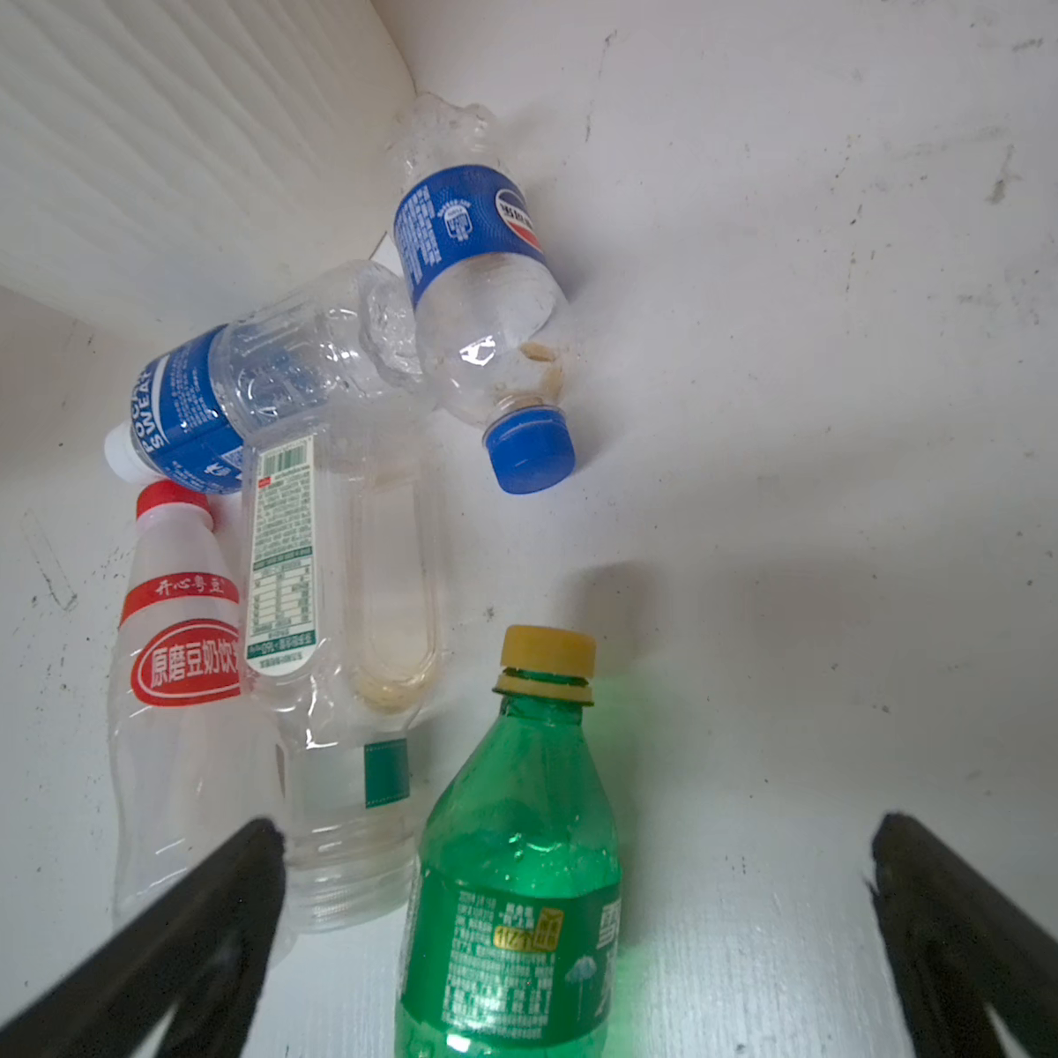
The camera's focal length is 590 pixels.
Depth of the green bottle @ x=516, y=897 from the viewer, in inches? 5.9 inches
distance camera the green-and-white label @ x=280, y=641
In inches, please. 8.0 inches
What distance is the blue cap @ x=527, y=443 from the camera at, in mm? 211 millimeters
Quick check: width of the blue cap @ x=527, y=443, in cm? 3.0 centimeters
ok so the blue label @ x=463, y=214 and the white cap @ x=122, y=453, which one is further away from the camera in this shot the white cap
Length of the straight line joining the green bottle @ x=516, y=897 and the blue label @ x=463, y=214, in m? 0.210 meters
